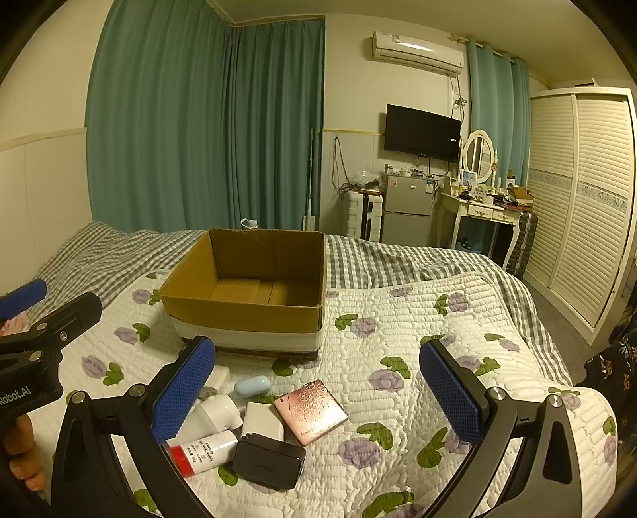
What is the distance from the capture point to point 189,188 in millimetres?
1594

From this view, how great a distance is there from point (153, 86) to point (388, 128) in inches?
73.81

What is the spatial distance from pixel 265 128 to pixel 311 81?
654mm

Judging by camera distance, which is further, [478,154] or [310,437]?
[478,154]

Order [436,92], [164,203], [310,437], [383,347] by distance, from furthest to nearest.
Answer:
[436,92] > [164,203] > [383,347] > [310,437]

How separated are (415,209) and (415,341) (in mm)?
1704

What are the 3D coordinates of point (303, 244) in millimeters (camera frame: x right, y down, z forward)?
(-26, -41, 438)

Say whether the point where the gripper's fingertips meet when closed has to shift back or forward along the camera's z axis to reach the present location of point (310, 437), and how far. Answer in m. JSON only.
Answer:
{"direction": "forward", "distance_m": 0.099}

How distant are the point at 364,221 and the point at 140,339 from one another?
175.6 cm

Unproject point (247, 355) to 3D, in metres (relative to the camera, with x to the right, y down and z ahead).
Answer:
(-0.107, 0.132, 0.345)

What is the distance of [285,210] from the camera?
234.4 cm

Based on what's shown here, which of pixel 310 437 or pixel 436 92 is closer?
pixel 310 437

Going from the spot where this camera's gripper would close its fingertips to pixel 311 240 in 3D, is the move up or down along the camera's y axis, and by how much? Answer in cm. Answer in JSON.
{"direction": "up", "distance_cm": 8.4}

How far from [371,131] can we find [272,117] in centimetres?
93.0

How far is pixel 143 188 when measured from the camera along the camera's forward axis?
3.671 feet

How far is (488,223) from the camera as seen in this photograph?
6.619 feet

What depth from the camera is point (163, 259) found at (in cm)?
51.0

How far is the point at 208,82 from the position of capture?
1499 millimetres

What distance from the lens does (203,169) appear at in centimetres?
175.6

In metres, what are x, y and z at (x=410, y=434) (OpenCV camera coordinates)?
(0.107, 0.192, 0.221)

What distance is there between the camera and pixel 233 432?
8.96 inches

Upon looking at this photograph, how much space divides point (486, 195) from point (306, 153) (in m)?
1.723

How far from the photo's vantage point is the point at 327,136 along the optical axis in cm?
202.1

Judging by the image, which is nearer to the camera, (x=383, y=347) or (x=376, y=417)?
(x=376, y=417)

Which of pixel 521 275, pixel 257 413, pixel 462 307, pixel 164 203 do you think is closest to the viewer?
pixel 257 413

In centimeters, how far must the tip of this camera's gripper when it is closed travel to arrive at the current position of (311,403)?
18.7

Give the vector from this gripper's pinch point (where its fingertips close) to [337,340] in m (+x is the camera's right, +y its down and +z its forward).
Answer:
(0.031, 0.079, 0.250)
